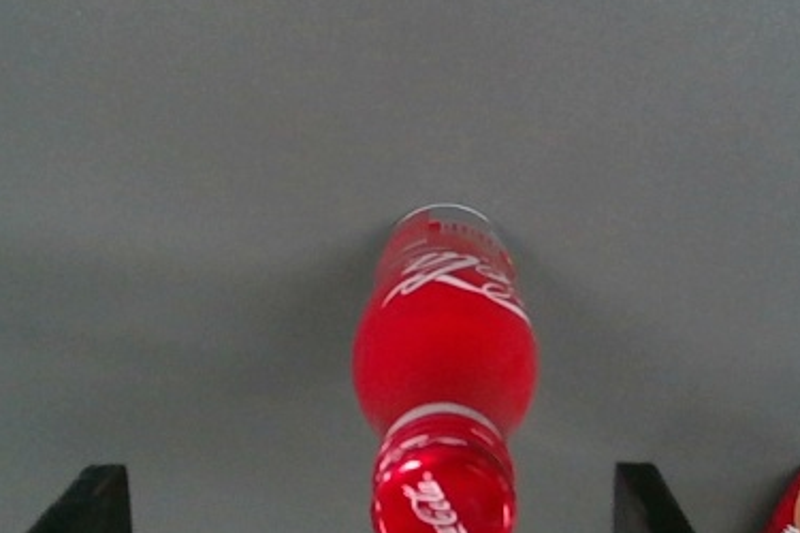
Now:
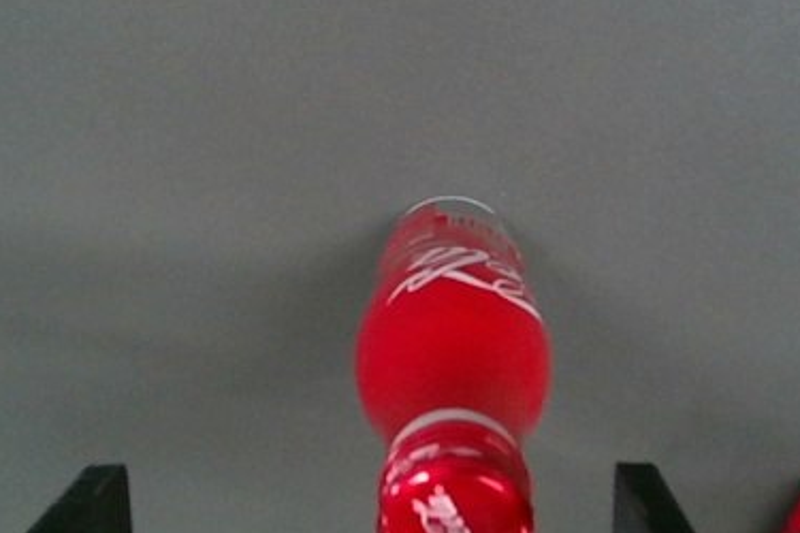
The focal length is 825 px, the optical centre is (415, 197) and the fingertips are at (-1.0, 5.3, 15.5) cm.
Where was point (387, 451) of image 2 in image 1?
[381, 442]
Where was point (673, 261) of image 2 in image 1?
[658, 264]
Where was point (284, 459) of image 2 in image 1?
[285, 458]
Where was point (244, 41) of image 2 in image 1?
[245, 56]
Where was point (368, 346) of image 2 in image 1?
[364, 346]
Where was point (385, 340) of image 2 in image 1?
[380, 340]
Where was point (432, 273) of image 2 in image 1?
[424, 278]
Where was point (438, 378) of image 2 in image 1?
[430, 376]
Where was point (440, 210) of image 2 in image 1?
[434, 217]
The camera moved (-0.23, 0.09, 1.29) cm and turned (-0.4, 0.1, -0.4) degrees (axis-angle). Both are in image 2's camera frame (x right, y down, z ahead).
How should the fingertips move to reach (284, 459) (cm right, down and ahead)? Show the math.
Same point in image 1: (285, 458)
Lens distortion: small
With the camera's turn undone = (285, 458) rotated by (0.4, -0.1, 0.4) degrees = (282, 451)
Parallax in y = 451 - 459 = -8 px, too small to triangulate
Estimated depth ≈ 33.9 cm
Right of the camera = (x - centre x) × depth / focal length = (284 - 415) × 33.9 / 825 = -5.4 cm
Down from the camera = (y - centre y) × depth / focal length = (459 - 197) × 33.9 / 825 = 10.8 cm
Offset = (right, down, depth) - fingertips = (-5.4, 10.8, 33.9) - (-1.0, 5.3, 15.5) = (-4.4, 5.5, 18.4) cm
Would the fingertips close on that exact spot? no
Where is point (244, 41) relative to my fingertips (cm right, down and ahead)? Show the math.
Same point in image 1: (245, 56)
Lens distortion: small
With the camera's turn undone = (245, 56) rotated by (0.4, -0.1, 0.4) degrees = (244, 49)
Parallax in y = 49 - 41 = 8 px, too small to triangulate
Estimated depth ≈ 31.0 cm
Right of the camera = (x - centre x) × depth / focal length = (244 - 415) × 31.0 / 825 = -6.4 cm
Down from the camera = (y - centre y) × depth / focal length = (41 - 197) × 31.0 / 825 = -5.9 cm
Offset = (right, down, depth) - fingertips = (-6.4, -5.9, 31.0) - (-1.0, 5.3, 15.5) = (-5.4, -11.2, 15.5) cm
Would the fingertips close on that exact spot? no
